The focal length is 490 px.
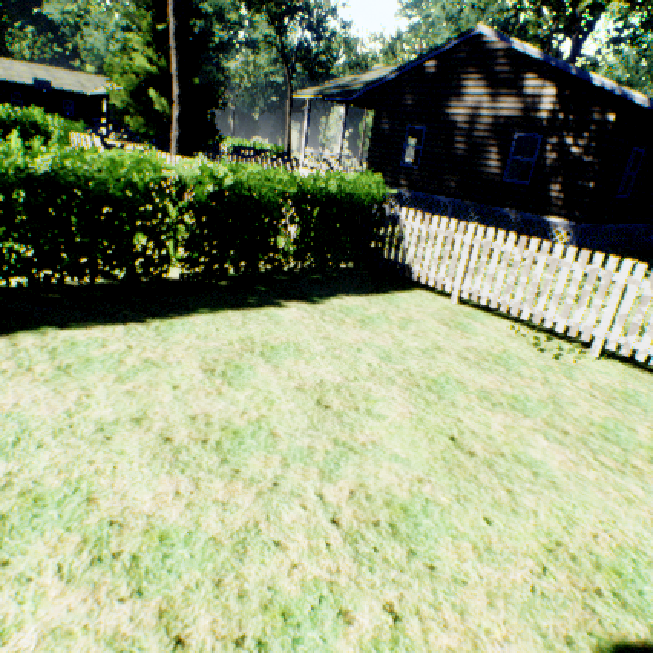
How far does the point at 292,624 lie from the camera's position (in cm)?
244

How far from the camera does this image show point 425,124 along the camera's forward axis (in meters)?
20.3

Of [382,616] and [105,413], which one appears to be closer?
[382,616]

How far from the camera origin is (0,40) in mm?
79170

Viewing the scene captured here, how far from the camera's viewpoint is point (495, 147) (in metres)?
18.1

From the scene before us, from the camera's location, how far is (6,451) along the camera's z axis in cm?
346

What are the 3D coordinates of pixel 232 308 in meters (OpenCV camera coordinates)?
(-1.35, -0.23, 7.07)

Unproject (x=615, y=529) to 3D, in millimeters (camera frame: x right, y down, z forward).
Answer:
(2105, 1488, 3490)

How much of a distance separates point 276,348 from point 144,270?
2.65m

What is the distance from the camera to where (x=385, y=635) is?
96.3 inches

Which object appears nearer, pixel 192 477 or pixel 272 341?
pixel 192 477

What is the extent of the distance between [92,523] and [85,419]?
1265 millimetres

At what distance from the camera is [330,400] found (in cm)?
481

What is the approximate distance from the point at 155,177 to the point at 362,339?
358cm

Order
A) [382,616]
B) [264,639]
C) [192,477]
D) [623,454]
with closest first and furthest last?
[264,639] → [382,616] → [192,477] → [623,454]

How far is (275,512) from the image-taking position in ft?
10.5

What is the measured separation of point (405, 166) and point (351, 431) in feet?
61.9

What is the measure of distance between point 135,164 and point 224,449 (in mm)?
4734

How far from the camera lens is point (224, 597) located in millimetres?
2541

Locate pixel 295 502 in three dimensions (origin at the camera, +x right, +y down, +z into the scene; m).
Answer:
(-0.22, 1.23, 3.33)

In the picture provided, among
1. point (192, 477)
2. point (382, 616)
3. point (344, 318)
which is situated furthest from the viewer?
point (344, 318)

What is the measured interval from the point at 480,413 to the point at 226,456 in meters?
2.66

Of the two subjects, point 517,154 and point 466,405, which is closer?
point 466,405
